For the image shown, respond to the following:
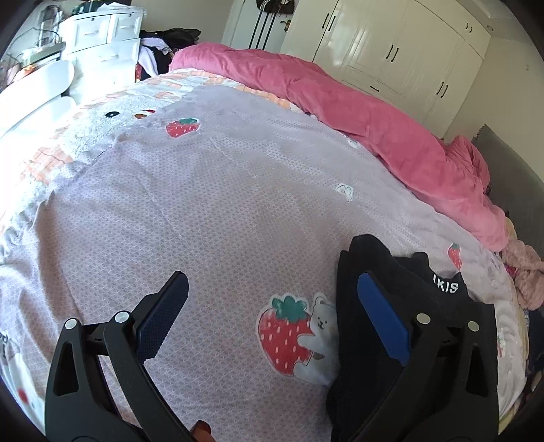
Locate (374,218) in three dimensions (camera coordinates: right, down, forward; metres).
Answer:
(0.159, 0.002, 0.299)

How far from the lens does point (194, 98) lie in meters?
0.382

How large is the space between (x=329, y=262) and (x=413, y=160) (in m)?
0.398

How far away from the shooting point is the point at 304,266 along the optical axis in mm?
208

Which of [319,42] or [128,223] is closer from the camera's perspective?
[128,223]

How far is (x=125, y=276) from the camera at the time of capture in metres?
0.141

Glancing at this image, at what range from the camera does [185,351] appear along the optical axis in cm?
12.2

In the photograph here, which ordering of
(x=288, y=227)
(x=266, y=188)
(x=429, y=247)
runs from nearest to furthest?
1. (x=288, y=227)
2. (x=266, y=188)
3. (x=429, y=247)

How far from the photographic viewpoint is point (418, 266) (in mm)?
245

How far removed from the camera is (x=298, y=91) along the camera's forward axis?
1.685ft

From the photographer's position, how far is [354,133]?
19.11 inches

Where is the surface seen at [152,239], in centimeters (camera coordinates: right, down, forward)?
(-11.0, 2.1, 17.1)

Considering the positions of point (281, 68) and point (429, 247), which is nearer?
point (429, 247)

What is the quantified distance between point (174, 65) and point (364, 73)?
2224 millimetres

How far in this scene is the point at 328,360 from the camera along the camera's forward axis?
0.492ft

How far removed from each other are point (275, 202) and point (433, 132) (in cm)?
303.7

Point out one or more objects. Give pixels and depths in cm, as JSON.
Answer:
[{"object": "rumpled pink duvet", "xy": [374, 119], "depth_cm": 46.4}, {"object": "garment", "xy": [371, 253], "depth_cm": 19.0}]

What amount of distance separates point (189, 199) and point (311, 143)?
0.256 metres
